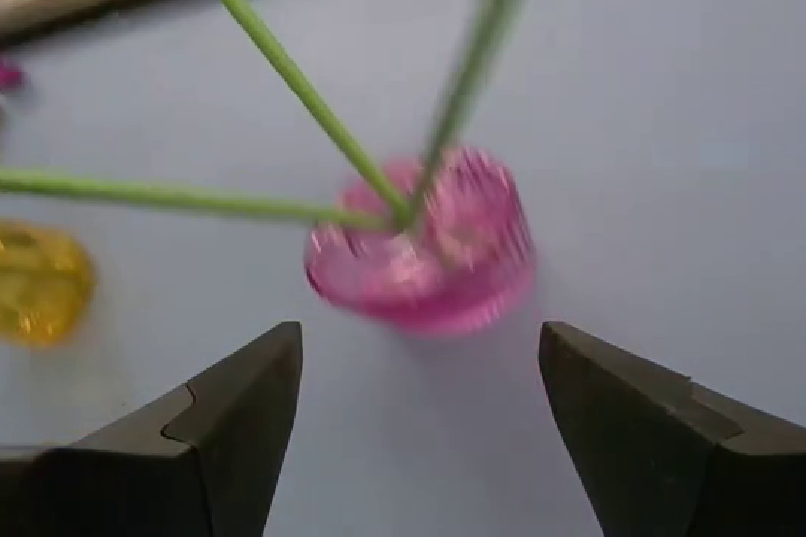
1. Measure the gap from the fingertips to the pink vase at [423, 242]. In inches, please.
The distance from the fingertips to the pink vase at [423, 242] is 1.4 inches.
